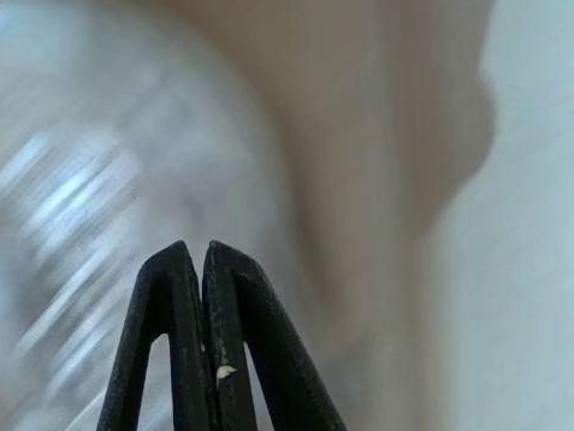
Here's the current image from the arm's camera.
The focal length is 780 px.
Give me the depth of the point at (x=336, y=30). 29.9 centimeters
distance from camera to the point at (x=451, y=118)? 30.5 centimeters
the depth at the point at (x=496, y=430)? 33.3 centimeters
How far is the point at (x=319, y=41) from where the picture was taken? 30.0 centimeters
